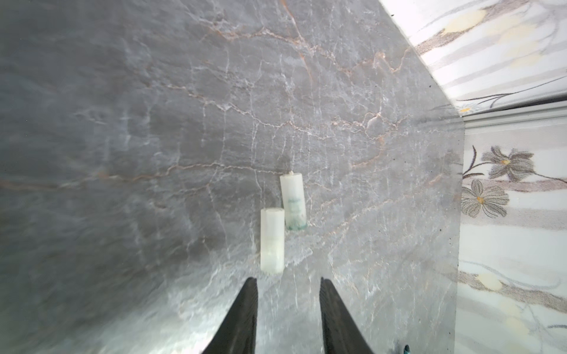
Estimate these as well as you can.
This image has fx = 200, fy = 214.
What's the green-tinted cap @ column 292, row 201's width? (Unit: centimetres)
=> 1.5 cm
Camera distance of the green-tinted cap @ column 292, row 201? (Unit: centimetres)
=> 13.3 cm
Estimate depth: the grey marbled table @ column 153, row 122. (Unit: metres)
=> 0.092 m
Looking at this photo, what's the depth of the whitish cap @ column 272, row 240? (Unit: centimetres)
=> 12.1 cm
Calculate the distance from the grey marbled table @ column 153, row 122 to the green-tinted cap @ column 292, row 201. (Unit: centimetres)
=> 8.7 cm
